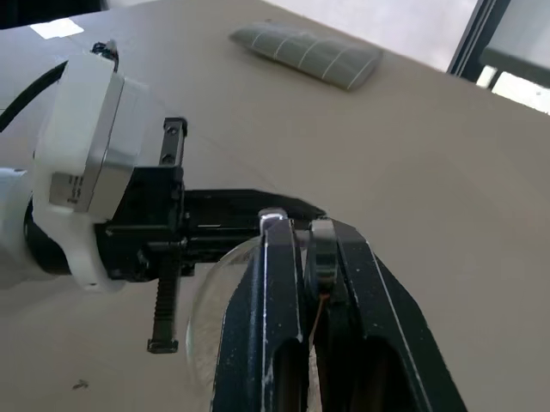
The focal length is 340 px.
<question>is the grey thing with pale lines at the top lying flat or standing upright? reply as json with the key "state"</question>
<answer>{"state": "lying flat"}</answer>
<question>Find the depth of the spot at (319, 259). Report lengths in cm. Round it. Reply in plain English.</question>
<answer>In camera coordinates, the spot at (319, 259) has a depth of 7 cm.</answer>
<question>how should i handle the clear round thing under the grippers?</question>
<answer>go gently and hold it by the rim, since it's see-through and might be breakable.</answer>
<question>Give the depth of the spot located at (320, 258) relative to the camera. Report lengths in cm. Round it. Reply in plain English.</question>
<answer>The depth of the spot located at (320, 258) is 7 cm.</answer>
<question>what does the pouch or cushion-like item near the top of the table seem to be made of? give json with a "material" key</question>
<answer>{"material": "fabric"}</answer>
